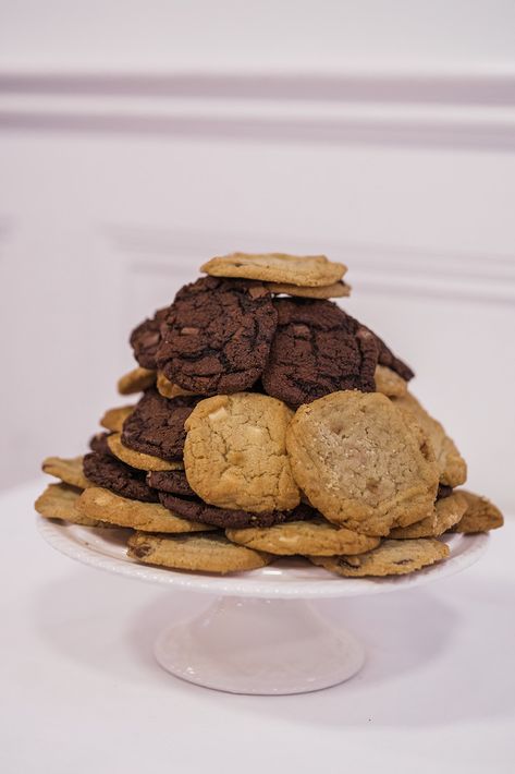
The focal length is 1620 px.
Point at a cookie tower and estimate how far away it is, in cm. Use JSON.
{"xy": [268, 436], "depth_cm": 91.9}
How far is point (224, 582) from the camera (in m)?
0.876
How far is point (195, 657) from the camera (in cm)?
96.6
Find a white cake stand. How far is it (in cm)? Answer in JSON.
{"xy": [254, 615], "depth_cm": 98.5}
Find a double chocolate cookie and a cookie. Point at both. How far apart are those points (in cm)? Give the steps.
Double chocolate cookie: pixel (230, 515), depth ≈ 89.7 cm
Cookie: pixel (363, 462), depth ≈ 91.0 cm
Gap in the image plane ≈ 7.9 cm
Depth gap = 91.0 - 89.7 = 1.3 cm
Total distance = √(gap in the image plane² + depth gap²) = √(7.9² + 1.3²) = 8.0 cm
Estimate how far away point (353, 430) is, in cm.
91.8
